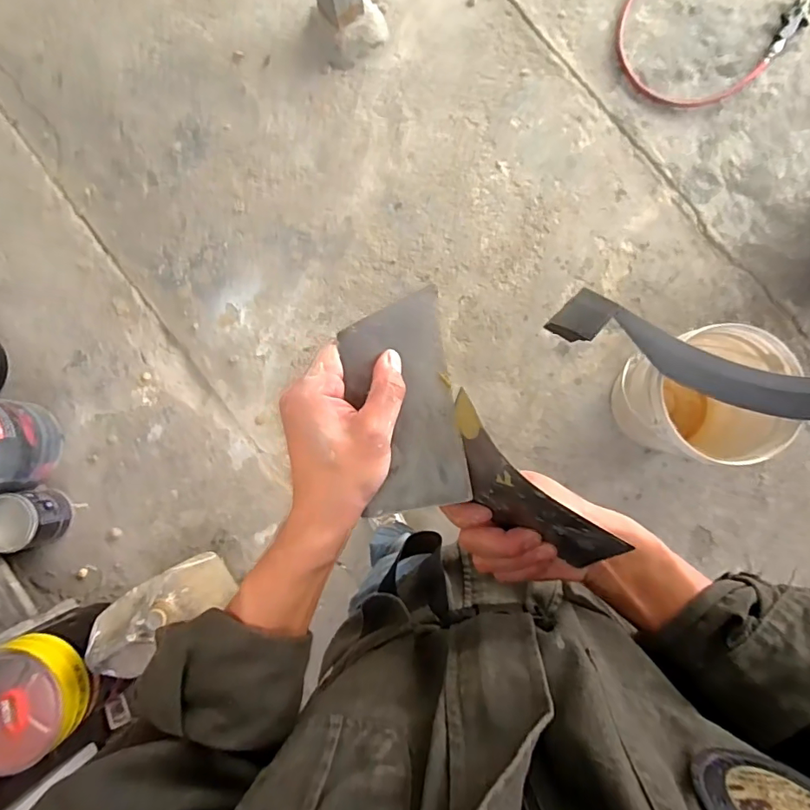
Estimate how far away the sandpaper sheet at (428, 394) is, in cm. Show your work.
Edges: (390, 303), (427, 508)
True span ~ 13.6 cm
Span in the image = sqrt((427 - 390)**2 + (508 - 303)**2) = 208 px
Focal length ~ 490 px
Depth = focal length * true span / span in the image = 490 * 13.6 / 208 = 32.0 cm
